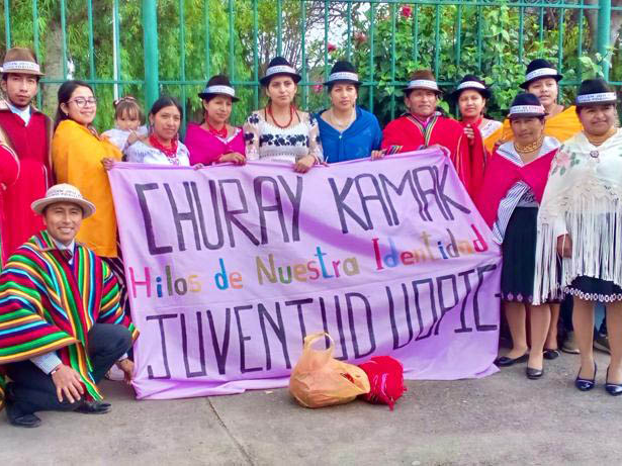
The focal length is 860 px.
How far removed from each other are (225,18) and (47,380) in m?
5.94

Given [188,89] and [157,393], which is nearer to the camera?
[157,393]

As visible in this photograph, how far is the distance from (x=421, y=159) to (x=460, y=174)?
29 cm

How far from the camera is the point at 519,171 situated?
5208 mm

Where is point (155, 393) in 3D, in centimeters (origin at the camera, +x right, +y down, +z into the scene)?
(-85, 87, 463)

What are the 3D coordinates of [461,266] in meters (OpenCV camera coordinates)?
(0.92, 0.21, 5.35)

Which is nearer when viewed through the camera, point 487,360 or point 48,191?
point 48,191

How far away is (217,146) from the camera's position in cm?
527

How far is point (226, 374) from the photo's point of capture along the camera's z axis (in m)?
4.86

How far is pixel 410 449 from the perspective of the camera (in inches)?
157

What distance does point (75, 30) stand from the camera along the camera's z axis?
9.06 m

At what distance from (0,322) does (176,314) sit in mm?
1132

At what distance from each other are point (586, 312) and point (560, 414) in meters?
0.71

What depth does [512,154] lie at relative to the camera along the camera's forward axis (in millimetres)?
5253

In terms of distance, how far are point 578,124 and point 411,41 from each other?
1.38m

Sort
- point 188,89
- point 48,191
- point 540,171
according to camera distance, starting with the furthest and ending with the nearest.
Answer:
point 188,89, point 540,171, point 48,191

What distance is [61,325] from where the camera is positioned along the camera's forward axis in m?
4.09

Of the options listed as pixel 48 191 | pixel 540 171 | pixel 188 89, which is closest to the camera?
pixel 48 191

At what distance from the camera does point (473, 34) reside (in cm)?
647

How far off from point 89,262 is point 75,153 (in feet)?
2.77

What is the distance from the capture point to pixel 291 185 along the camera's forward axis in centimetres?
524

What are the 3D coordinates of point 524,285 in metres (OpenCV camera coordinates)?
(1.30, 0.32, 5.32)

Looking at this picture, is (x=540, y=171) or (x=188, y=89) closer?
(x=540, y=171)
